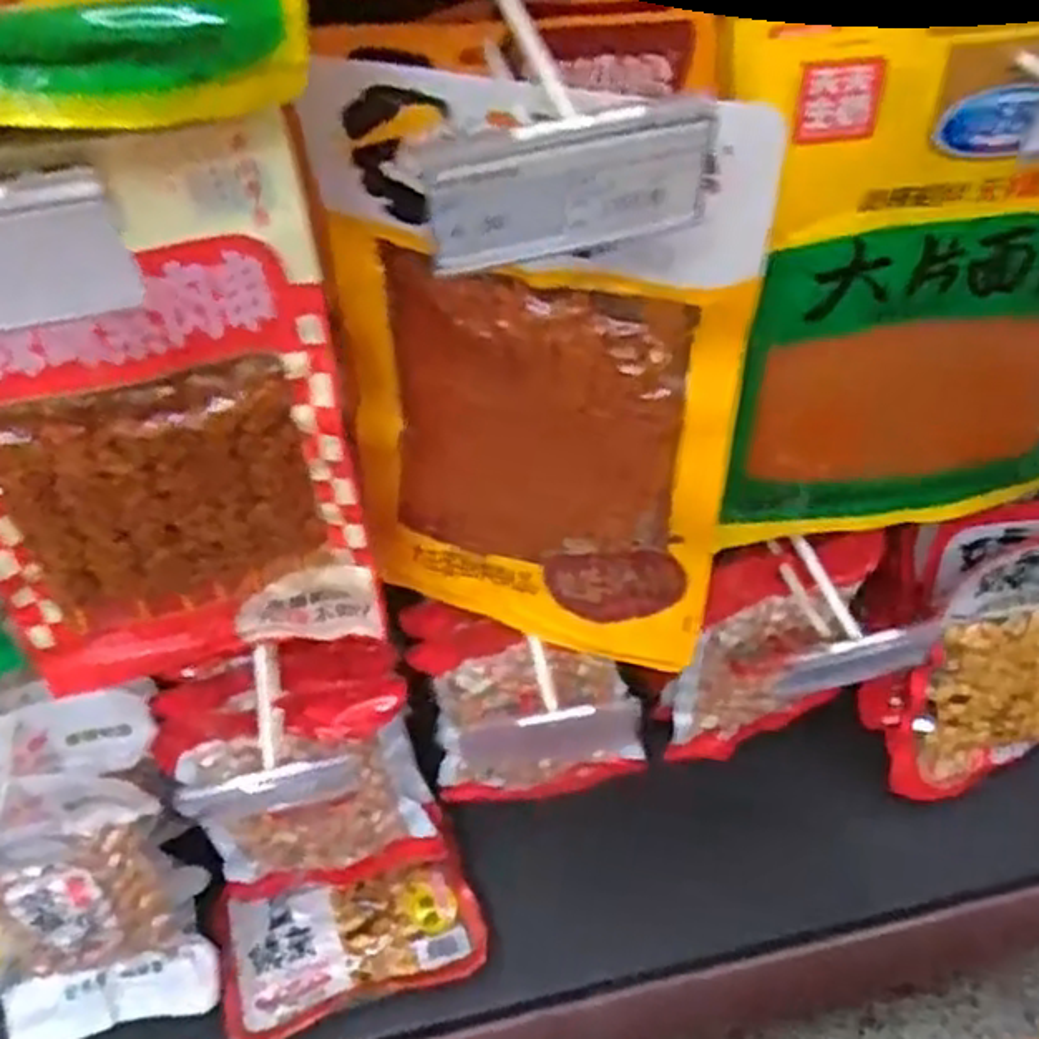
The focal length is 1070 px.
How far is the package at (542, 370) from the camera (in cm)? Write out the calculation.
Edge pixels: (534, 85), (534, 636)
Physical span ~ 23.9 cm
Span in the image = 636 - 85 = 551 px
Depth = focal length * physical span / span in the image = 1070 * 23.9 / 551 = 46.4 cm
